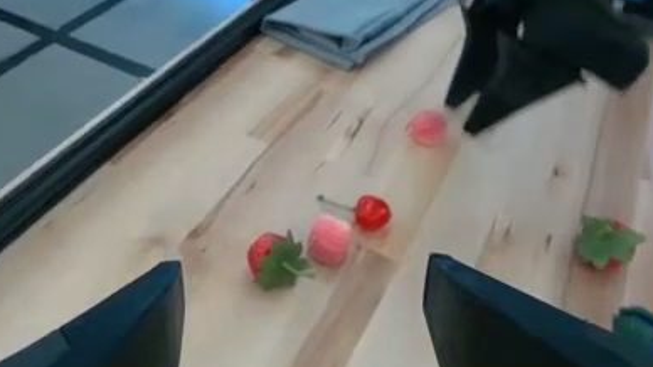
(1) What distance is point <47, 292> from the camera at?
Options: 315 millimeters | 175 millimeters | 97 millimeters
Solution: 315 millimeters
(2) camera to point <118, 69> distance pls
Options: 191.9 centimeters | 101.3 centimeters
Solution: 191.9 centimeters
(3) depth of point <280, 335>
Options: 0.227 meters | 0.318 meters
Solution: 0.318 meters
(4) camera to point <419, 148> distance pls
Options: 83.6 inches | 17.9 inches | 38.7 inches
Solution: 17.9 inches
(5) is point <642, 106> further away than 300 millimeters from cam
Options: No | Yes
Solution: Yes
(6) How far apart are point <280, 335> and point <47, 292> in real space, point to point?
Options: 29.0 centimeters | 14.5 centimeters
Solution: 14.5 centimeters
